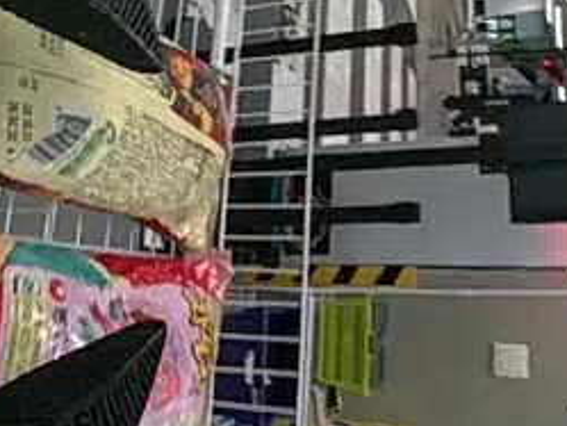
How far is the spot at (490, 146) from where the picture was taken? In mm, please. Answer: 1210 mm.
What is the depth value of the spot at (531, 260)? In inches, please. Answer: 72.7 in.
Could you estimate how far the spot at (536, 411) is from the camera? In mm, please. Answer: 1739 mm.
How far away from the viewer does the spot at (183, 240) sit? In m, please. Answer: 0.389 m.
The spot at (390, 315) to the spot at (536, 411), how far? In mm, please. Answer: 653 mm.
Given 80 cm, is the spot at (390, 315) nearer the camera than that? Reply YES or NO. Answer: NO.
